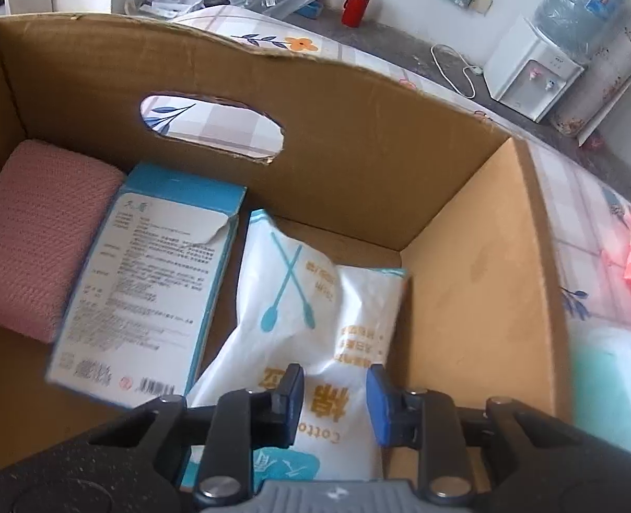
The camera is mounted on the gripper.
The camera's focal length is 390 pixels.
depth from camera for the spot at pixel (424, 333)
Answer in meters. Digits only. 0.184
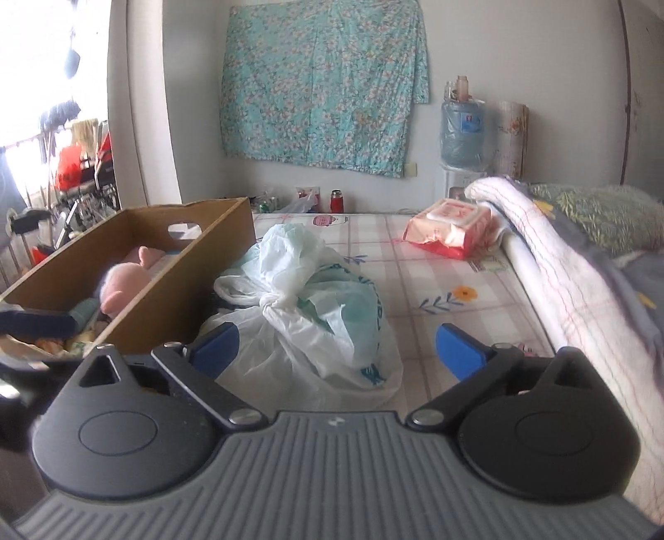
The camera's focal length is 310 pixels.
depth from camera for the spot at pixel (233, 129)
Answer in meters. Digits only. 1.868
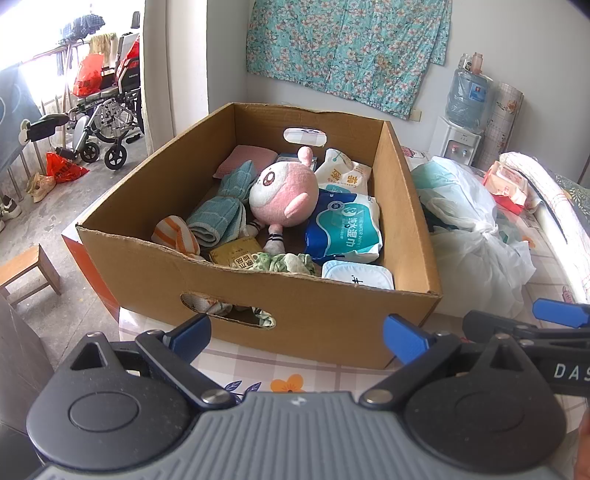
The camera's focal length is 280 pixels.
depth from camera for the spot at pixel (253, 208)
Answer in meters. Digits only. 0.336
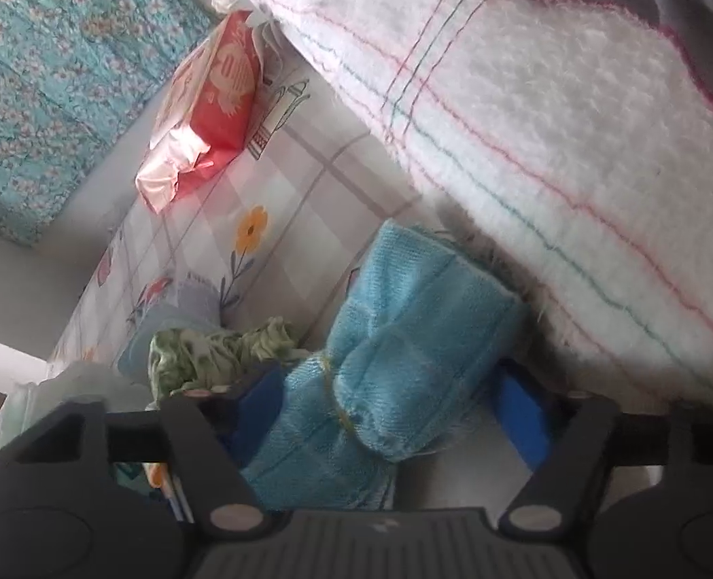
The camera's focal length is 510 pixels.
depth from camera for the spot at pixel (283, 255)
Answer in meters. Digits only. 0.280
